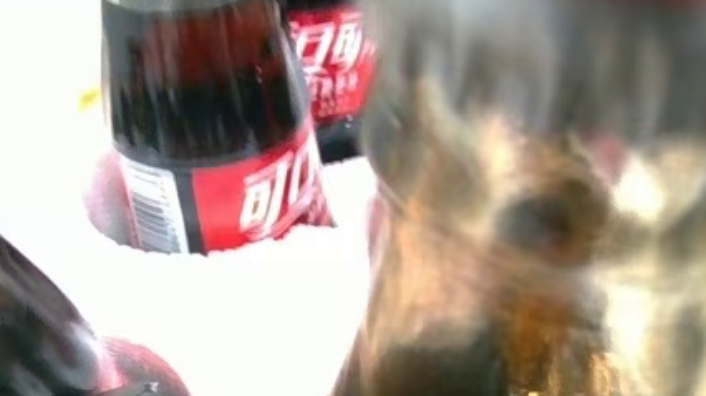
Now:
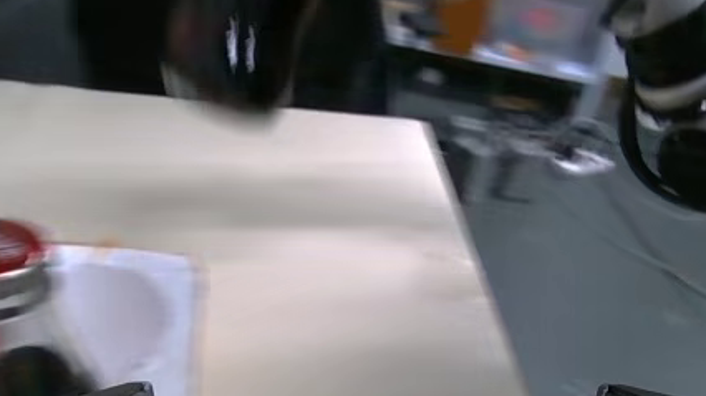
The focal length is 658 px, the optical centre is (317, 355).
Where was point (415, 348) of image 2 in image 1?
out of view
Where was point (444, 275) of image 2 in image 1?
out of view
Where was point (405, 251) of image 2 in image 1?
out of view
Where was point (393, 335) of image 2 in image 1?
out of view
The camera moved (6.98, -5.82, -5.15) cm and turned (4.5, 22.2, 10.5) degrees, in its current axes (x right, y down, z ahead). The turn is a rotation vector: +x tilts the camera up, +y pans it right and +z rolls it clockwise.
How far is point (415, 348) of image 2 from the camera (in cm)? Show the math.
Same point in image 1: out of view, so can't triangulate
Depth ≈ 42.7 cm
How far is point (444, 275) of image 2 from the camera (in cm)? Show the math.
Same point in image 1: out of view, so can't triangulate
Depth ≈ 49.4 cm
